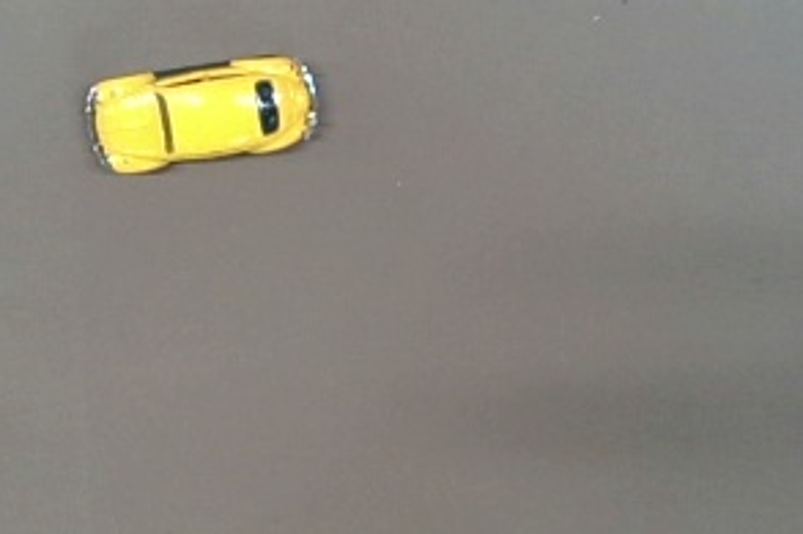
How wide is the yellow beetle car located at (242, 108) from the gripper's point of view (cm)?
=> 4.4 cm
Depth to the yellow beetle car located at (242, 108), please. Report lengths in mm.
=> 506 mm
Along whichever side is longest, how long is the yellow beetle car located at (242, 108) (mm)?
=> 113 mm
